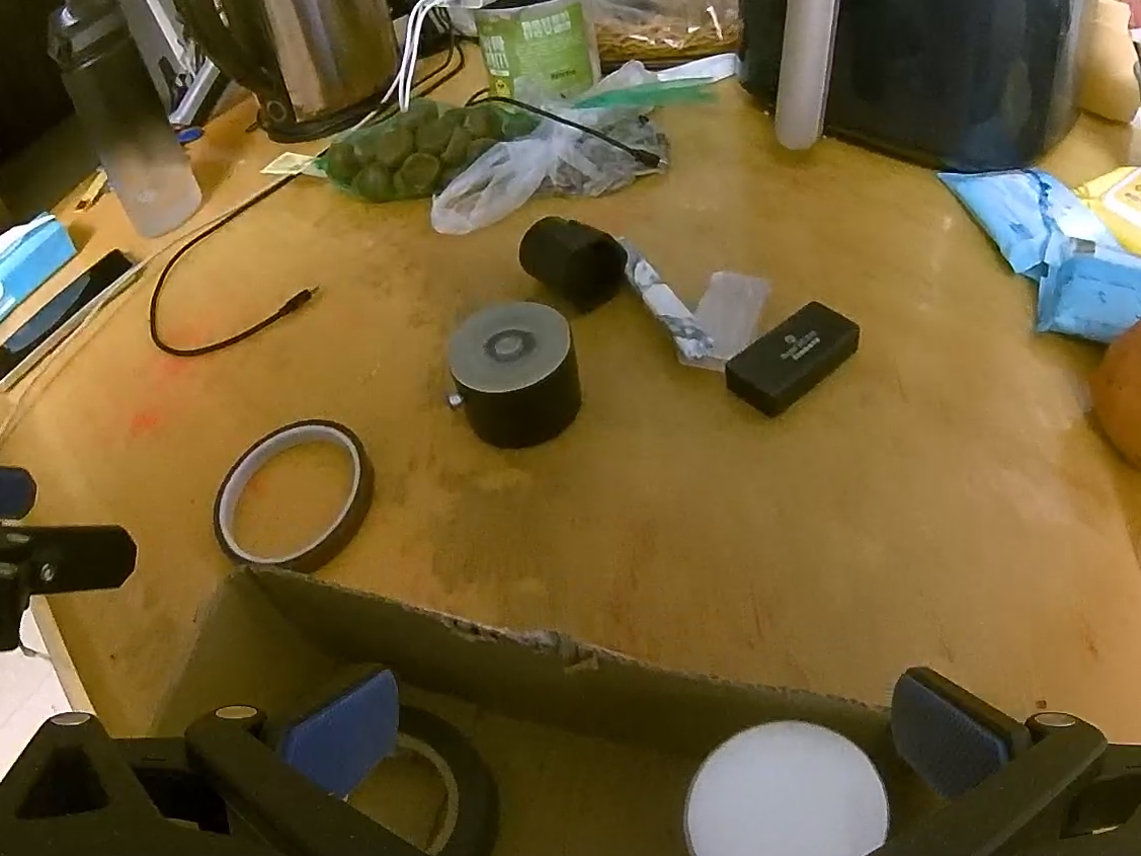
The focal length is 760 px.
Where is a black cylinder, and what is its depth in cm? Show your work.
Pixel: (515, 373)
Opposite edges: (455, 387), (576, 363)
Span in pixels = sqrt((576 - 455)^2 + (387 - 363)^2) = 123 px
Physical span ≈ 5.5 cm
Distance from the camera = focal length * physical span / span in pixels = 760 * 5.5 / 123 = 34.0 cm
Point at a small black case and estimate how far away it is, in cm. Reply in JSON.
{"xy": [792, 357], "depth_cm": 35.1}
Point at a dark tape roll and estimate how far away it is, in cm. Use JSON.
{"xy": [456, 783], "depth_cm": 23.6}
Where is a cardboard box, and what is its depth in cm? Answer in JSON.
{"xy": [416, 620], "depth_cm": 22.0}
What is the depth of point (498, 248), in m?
0.452
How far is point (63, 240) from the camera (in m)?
0.536
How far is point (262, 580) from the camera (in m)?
0.232
